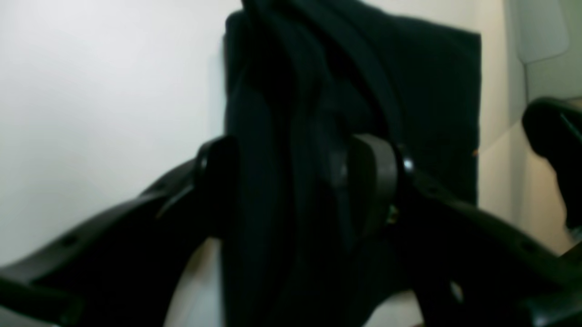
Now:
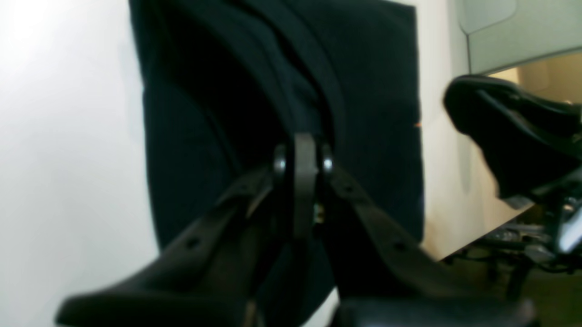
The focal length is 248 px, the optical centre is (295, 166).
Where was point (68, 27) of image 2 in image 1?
[197, 46]
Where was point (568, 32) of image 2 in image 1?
out of view
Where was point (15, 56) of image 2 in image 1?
[158, 67]
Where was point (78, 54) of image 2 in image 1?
[201, 69]
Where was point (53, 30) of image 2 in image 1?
[186, 48]
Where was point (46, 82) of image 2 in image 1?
[177, 90]
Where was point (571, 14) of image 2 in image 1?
out of view
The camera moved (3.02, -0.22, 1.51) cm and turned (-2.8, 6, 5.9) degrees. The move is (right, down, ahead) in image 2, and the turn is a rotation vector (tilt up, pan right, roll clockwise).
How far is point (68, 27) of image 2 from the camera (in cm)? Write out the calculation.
Same point in image 1: (197, 46)
Lens distortion: small
Without the rotation = (197, 46) rotated by (2.8, -6, -5.9) degrees = (149, 37)
Parallax in x = 149 - 68 = 81 px
Pixels from centre = 149 - 295 = -146 px
Depth = (focal length * move right - pixels from centre * move ahead) / parallax = (248 * 3.02 - (-146) * 1.51) / 81 = (748.96 - (-220.46)) / 81 = 969.42 / 81 = 12.0 cm
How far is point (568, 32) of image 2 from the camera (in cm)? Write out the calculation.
Same point in image 1: out of view, so can't triangulate
Estimated depth ≈ 41.8 cm
